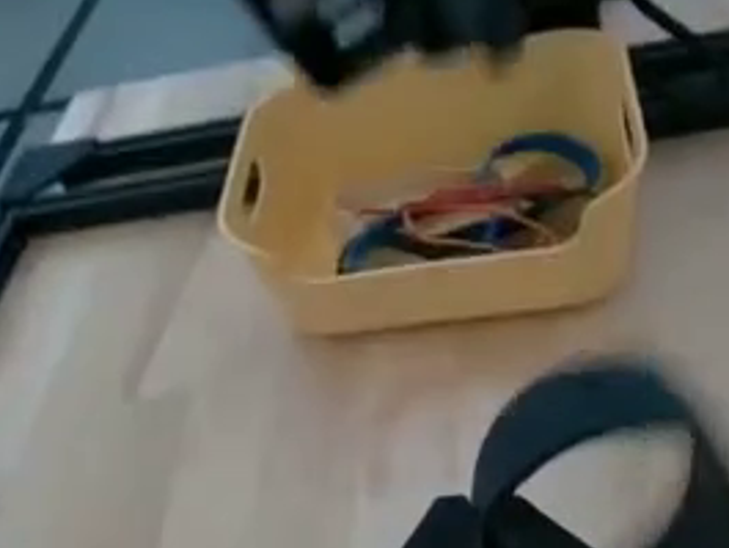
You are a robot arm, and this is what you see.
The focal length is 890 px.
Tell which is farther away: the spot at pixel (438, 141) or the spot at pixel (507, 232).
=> the spot at pixel (438, 141)
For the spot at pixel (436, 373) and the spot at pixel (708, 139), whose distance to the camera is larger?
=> the spot at pixel (708, 139)
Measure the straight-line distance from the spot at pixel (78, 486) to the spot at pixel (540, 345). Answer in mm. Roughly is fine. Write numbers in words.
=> two hundred forty millimetres
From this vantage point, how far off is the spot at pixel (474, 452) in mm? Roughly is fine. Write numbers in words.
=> three hundred ninety-five millimetres
